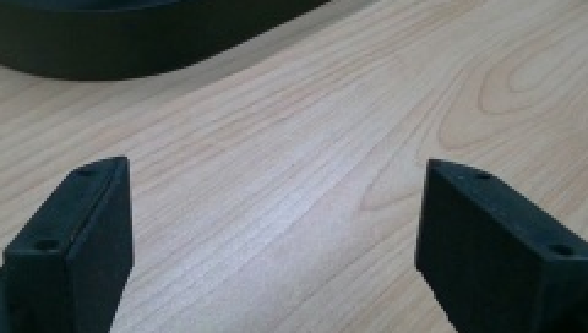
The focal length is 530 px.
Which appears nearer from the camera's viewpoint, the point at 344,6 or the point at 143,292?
the point at 143,292

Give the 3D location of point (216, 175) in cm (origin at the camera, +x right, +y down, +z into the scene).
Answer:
(-2.6, 0.3, 17.7)

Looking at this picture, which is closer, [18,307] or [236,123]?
[18,307]

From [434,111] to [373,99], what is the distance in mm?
24

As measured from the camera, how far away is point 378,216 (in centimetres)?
17.5

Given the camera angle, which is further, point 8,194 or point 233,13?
point 233,13

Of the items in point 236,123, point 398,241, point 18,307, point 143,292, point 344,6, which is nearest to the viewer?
point 18,307

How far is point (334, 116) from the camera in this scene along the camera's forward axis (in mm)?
205

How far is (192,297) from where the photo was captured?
14.7 cm

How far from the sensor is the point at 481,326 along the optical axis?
0.283 ft

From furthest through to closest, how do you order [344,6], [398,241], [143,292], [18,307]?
1. [344,6]
2. [398,241]
3. [143,292]
4. [18,307]

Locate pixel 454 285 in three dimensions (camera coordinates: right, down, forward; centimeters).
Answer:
(2.7, 2.0, 9.3)

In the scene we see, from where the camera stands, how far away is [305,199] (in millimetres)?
176

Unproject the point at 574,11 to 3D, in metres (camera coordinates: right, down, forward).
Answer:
(0.137, -0.077, 0.281)

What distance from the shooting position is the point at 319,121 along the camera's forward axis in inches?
7.96

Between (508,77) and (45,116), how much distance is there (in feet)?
0.616

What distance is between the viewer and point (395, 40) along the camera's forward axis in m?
0.245

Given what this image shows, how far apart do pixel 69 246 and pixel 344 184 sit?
0.409 ft

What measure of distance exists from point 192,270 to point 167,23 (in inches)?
3.77

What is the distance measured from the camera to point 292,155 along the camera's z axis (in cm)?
18.9

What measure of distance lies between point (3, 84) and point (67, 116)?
3.2cm

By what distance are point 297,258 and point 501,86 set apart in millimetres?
125

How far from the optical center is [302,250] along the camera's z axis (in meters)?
0.162
